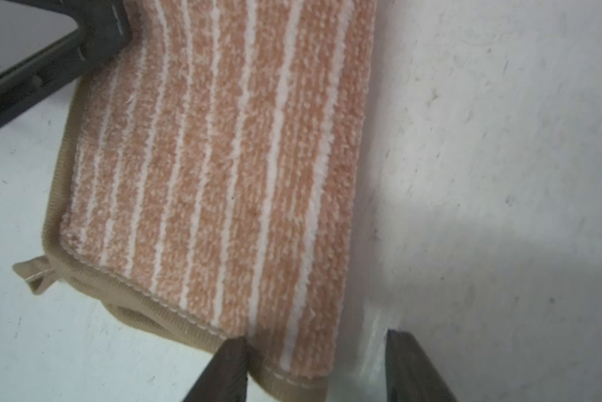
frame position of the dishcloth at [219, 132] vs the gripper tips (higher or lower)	higher
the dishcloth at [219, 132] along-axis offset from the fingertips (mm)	35
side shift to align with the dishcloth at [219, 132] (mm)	left by 23
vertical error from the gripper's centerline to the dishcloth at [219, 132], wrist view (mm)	up by 46
